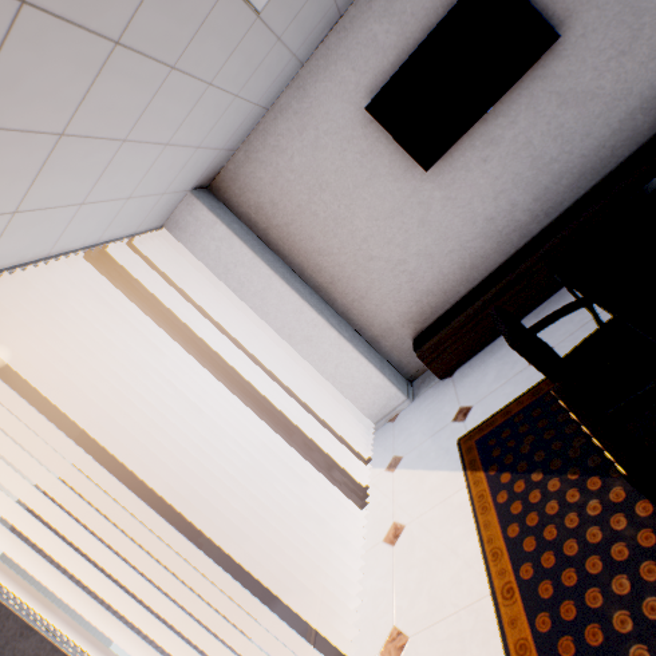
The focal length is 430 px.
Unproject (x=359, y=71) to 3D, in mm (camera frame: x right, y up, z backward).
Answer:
(282, 2324, -3746)

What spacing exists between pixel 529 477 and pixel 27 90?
3047 millimetres

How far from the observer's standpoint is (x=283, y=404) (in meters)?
4.49

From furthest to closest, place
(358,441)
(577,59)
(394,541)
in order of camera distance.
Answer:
(358,441) > (577,59) > (394,541)

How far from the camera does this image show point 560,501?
7.38 feet

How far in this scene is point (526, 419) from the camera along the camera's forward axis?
2.88 meters

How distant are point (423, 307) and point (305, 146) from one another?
199cm

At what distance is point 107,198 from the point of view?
2.78 meters

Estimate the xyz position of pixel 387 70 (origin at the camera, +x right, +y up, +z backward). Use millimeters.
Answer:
(530, 2312, -3713)

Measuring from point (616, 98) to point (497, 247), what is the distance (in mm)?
1511

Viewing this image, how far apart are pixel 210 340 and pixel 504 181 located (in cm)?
321

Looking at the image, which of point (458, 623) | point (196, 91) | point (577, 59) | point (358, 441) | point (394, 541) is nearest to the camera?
point (458, 623)

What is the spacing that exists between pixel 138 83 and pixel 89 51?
433 mm

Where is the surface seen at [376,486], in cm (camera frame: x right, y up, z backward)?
(41, -134, -375)

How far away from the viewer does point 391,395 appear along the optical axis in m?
4.42

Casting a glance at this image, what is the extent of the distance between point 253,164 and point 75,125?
93.0 inches

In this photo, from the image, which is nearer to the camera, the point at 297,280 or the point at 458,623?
the point at 458,623

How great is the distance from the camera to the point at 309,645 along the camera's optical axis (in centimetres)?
293

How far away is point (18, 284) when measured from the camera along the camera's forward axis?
271cm

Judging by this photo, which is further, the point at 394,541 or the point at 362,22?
the point at 362,22

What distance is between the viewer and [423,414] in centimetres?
403

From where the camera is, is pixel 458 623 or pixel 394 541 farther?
pixel 394 541

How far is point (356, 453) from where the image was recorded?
4544 millimetres
